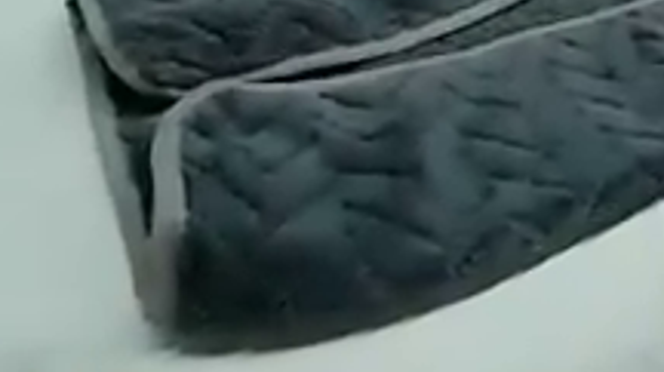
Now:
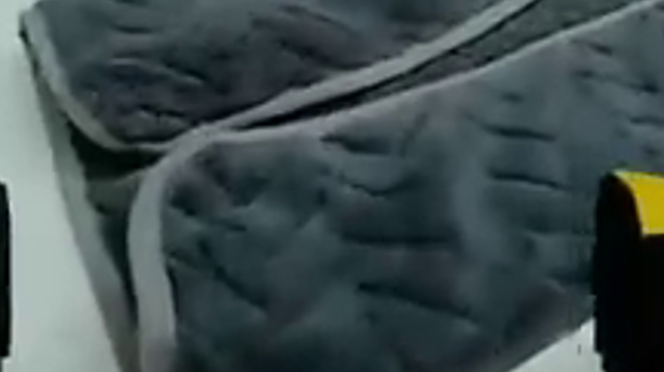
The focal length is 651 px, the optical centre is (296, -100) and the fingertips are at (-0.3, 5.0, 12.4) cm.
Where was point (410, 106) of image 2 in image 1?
[396, 74]
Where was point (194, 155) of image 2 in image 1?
[212, 95]
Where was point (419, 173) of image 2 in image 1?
[396, 123]
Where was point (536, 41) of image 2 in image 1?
[513, 34]
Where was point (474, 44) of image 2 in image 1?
[459, 33]
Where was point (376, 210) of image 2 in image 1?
[359, 150]
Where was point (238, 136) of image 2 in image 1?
[249, 86]
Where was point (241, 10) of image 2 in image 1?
out of view
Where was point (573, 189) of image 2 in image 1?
[533, 148]
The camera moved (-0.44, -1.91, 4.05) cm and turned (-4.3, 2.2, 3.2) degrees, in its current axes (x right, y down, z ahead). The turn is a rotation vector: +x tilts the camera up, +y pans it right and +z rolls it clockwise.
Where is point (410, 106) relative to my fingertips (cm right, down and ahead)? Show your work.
Same point in image 1: (396, 74)
Lens distortion: small
Without the rotation = (396, 74) rotated by (4.3, -2.2, -3.2) degrees = (377, 17)
Shift in y = 17 - 106 = -89 px
Pixels from centre = 17 - (-100) = 117 px
Depth = (focal length · move down - pixels from centre · move ahead) / shift = (651 · (-1.91) - 117 · 4.05) / (-89) = (-1243.41 - 473.85) / (-89) = -1717.26 / (-89) = 19.3 cm
Right of the camera ≈ 3.5 cm
Down from the camera ≈ 6.3 cm
From the fingertips = (right, down, depth) - fingertips = (3.5, 6.3, 19.3) - (-0.3, 5.0, 12.4) = (3.8, 1.3, 6.9) cm
Between the fingers? no
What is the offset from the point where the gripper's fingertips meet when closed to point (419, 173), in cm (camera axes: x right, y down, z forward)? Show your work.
Same point in image 1: (396, 123)
Lens distortion: too large to triangulate
Depth by eye ≈ 16.5 cm
Right of the camera ≈ 3.4 cm
Down from the camera ≈ 7.5 cm
From the fingertips = (right, down, depth) - fingertips = (3.4, 7.5, 16.5) - (-0.3, 5.0, 12.4) = (3.7, 2.5, 4.1) cm
Between the fingers? no
